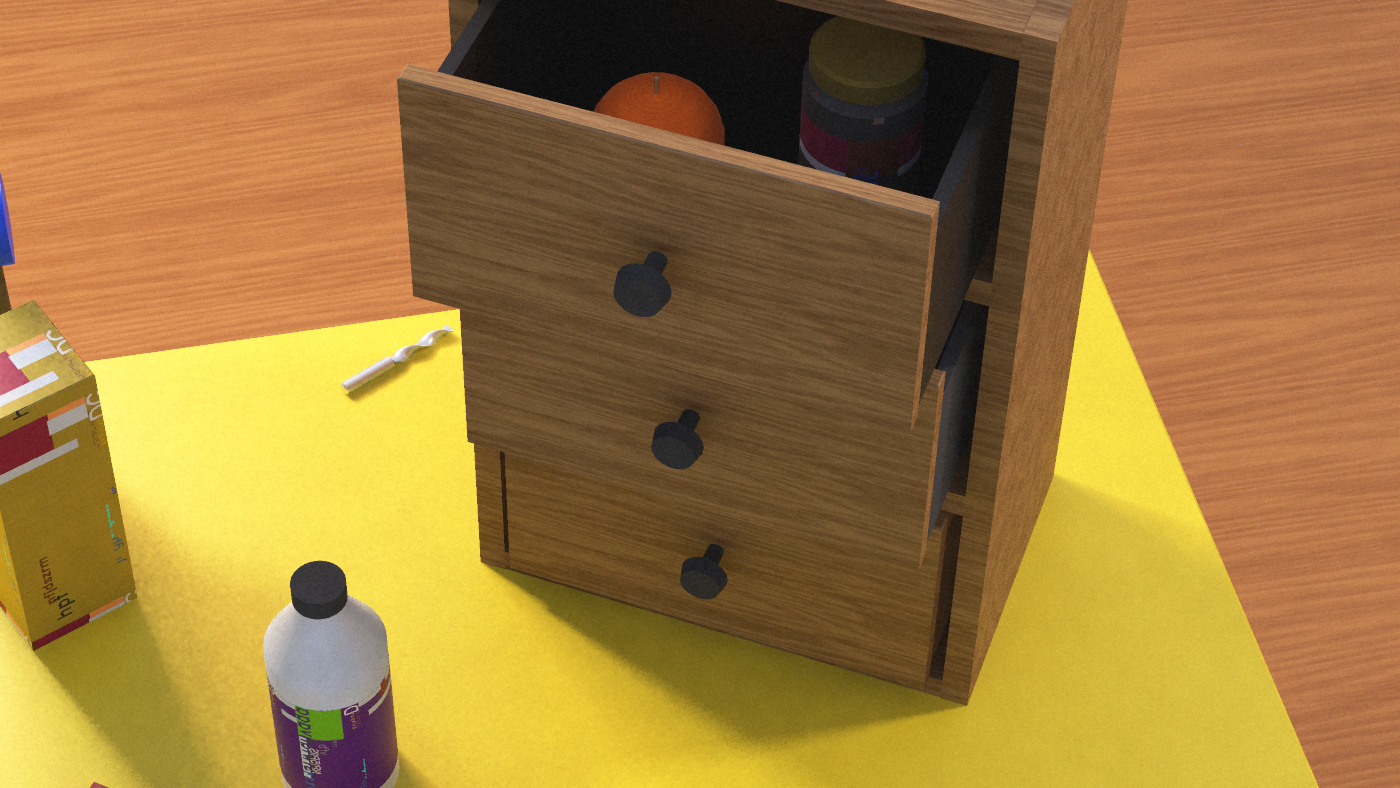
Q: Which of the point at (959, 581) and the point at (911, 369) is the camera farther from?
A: the point at (959, 581)
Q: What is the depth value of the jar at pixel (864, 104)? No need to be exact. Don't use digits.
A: one hundred fifty centimetres
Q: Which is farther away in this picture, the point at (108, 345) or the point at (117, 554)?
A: the point at (108, 345)
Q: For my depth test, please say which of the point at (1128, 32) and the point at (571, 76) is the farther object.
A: the point at (1128, 32)
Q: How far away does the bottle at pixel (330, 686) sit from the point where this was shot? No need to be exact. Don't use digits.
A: one hundred sixty-four centimetres
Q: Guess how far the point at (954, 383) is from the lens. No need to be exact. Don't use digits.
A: one hundred fifty-eight centimetres
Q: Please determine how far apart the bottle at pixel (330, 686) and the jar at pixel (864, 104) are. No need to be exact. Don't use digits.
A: forty-four centimetres
